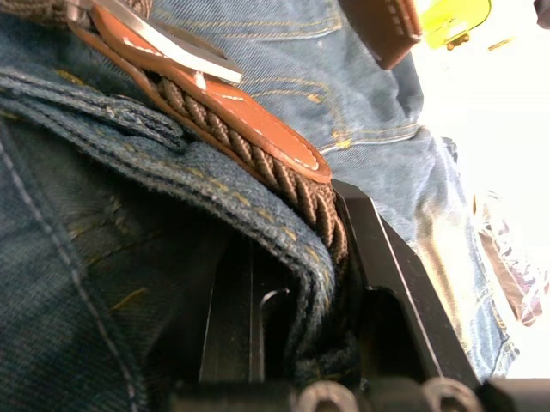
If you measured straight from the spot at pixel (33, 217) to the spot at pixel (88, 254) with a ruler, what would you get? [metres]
About 0.014 meters.
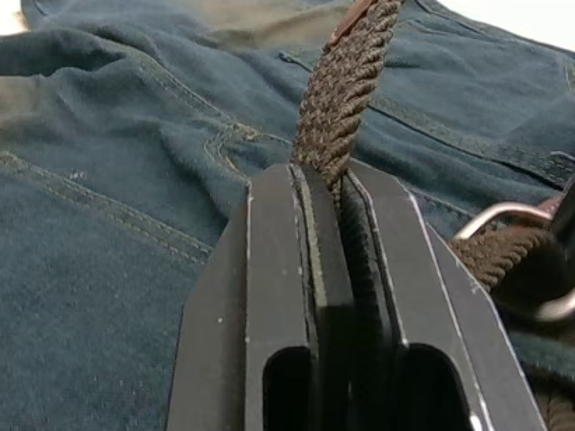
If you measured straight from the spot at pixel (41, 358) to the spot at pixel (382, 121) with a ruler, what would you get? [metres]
About 0.200 meters.
